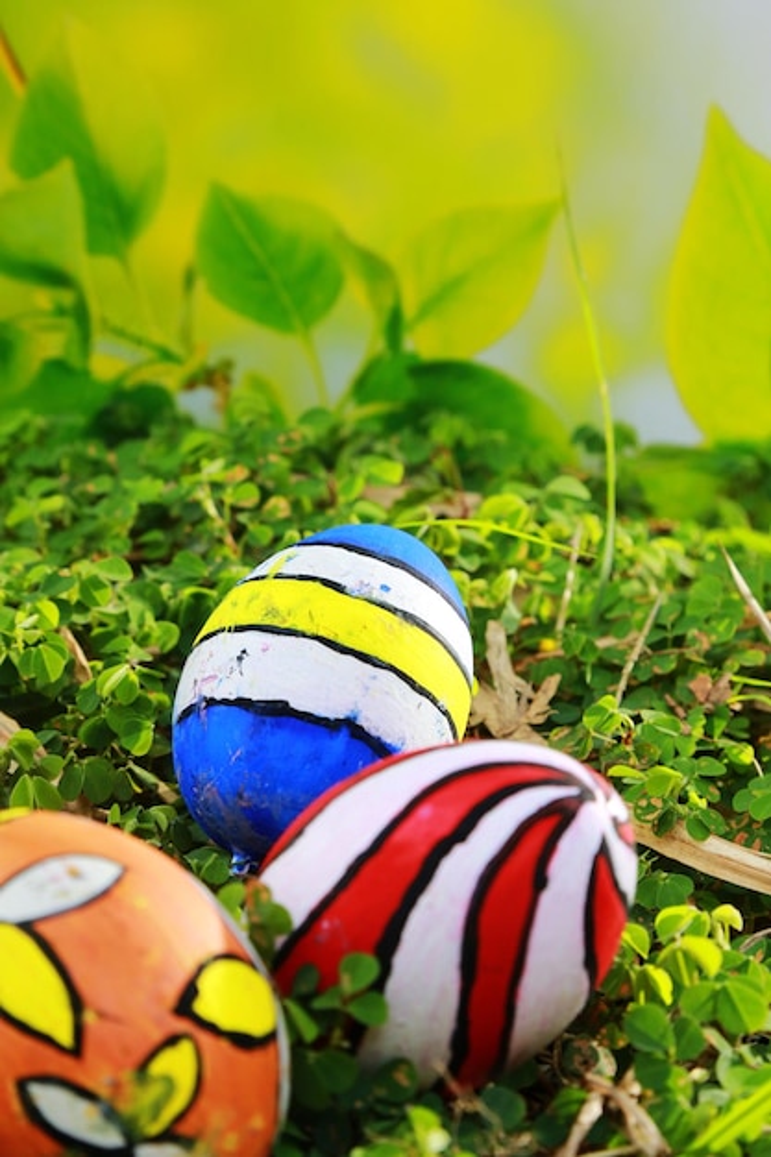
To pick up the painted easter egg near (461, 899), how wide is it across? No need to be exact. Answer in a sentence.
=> Edge to edge, the painted easter egg near (461, 899) spans 4 cm.
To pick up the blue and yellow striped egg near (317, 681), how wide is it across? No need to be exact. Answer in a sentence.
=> Edge to edge, the blue and yellow striped egg near (317, 681) spans 4 cm.
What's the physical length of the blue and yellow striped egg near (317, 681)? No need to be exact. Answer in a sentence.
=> Tip to tip, the blue and yellow striped egg near (317, 681) measures about 6 cm.
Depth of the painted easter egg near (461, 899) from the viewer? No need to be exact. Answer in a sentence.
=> The distance from the camera to the painted easter egg near (461, 899) comes out to 29 cm.
